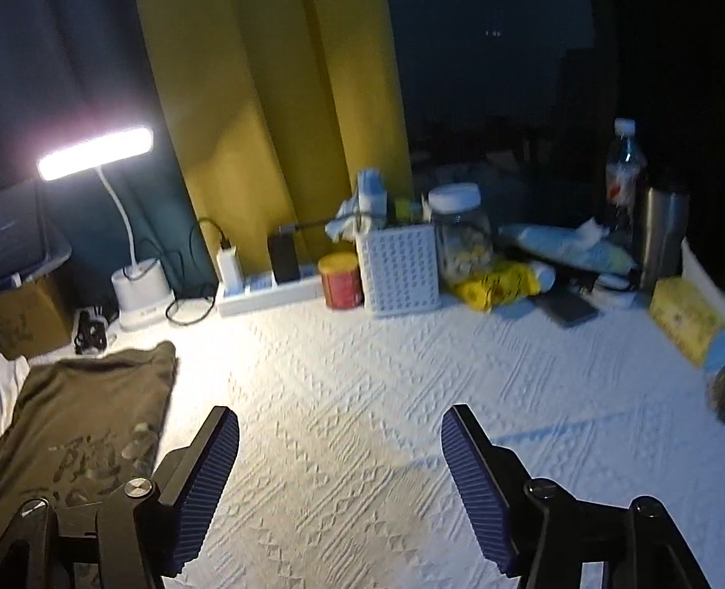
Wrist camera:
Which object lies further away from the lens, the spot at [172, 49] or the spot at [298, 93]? The spot at [298, 93].
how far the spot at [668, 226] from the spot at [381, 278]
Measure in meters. Approximately 0.406 metres.
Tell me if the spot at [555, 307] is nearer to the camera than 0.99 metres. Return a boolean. True
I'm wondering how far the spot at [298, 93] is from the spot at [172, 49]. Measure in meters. Approximately 0.189 metres.
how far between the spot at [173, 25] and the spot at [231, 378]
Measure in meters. Approximately 0.460 metres.
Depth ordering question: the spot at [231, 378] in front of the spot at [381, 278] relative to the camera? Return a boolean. True
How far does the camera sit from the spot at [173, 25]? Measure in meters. Approximately 0.372 metres.
